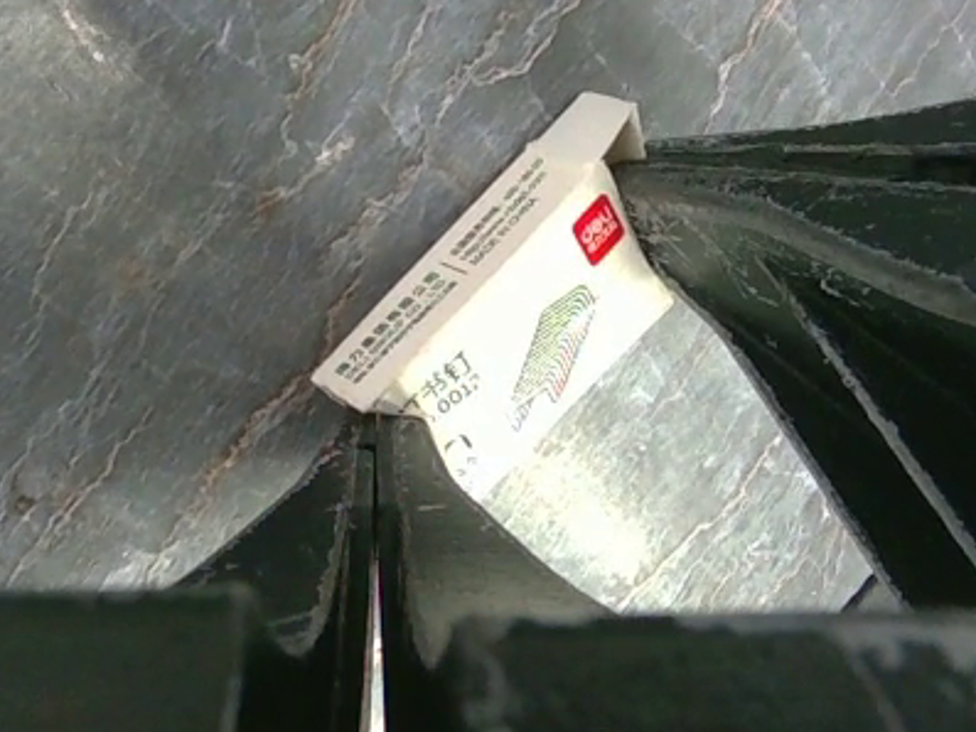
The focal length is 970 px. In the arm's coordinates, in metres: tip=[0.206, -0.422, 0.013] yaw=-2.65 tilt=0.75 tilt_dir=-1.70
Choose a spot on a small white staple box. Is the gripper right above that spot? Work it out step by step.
Small white staple box: pixel (507, 313)
Where the gripper would land: (362, 419)
Gap right in the image ~ 0.016 m
Gap up in the image ~ 0.019 m
Image right, in the arm's axes = (cos(yaw), sin(yaw)) = (cos(-2.65), sin(-2.65)) = (-0.882, -0.472)
Image up, in the arm's axes = (-sin(yaw), cos(yaw)) = (0.472, -0.882)
Move = gap right * image right + gap up * image up = 0.016 * (-0.882, -0.472) + 0.019 * (0.472, -0.882) = (-0.005, -0.024) m
Goal = tip + move = (0.206, -0.422) + (-0.005, -0.024) = (0.201, -0.446) m
Distance to move = sqrt((-0.005)**2 + (-0.024)**2) = 0.025 m
Lined up (within 0.02 m)? 0.025 >= 0.02, so no
